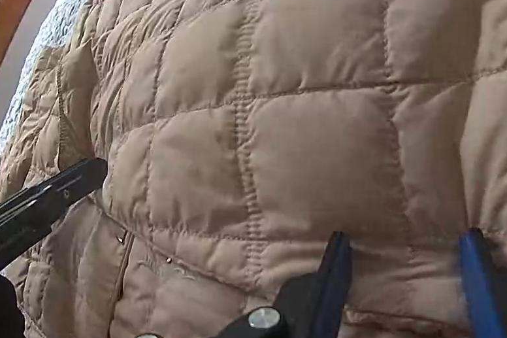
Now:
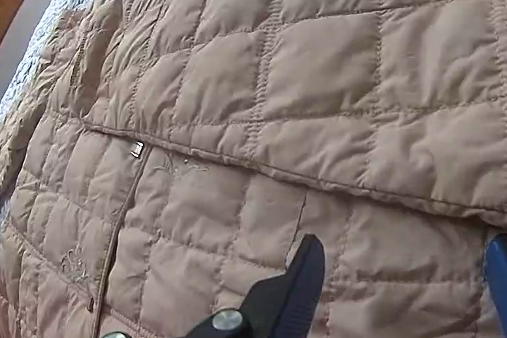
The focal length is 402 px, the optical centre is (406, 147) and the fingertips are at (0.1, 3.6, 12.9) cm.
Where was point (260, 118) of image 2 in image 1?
[260, 236]
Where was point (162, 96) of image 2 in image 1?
[132, 187]
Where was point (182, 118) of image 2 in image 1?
[161, 220]
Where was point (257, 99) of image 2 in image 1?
[249, 208]
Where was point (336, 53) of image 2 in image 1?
[337, 152]
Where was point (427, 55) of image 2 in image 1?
[460, 164]
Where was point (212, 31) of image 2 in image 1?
[172, 102]
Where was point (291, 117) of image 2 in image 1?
[299, 240]
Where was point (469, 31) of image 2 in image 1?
[506, 133]
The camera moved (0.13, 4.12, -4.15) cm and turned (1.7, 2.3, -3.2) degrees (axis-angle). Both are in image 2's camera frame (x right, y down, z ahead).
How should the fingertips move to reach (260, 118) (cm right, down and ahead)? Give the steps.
In image 1: (260, 236)
Lens distortion: large, but it has little effect on this depth
Without the rotation = (260, 236) rotated by (-1.7, -2.3, 3.2) degrees = (235, 241)
Shift in y = 241 - 118 = 123 px
Pixels from centre = 241 - 147 = 94 px
Depth = (focal length * move down - pixels from centre * move ahead) / shift = (402 * 4.12 - 94 * (-4.15)) / 123 = (1656.24 - (-390.1)) / 123 = 2046.34 / 123 = 16.6 cm
Right of the camera: about -6.4 cm
Down from the camera: about -1.3 cm
Offset = (right, down, depth) - fingertips = (-6.4, -1.3, 16.6) - (0.1, 3.6, 12.9) = (-6.5, -4.9, 3.7) cm
If I closed now, would that point be between the fingertips? no
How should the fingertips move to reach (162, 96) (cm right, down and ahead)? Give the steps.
In image 1: (132, 187)
Lens distortion: too large to triangulate
Depth by eye: about 19.2 cm
Right of the camera: about -13.5 cm
Down from the camera: about -2.8 cm
Offset = (right, down, depth) - fingertips = (-13.5, -2.8, 19.2) - (0.1, 3.6, 12.9) = (-13.6, -6.4, 6.3) cm
If I closed now, would that point be between the fingertips? no
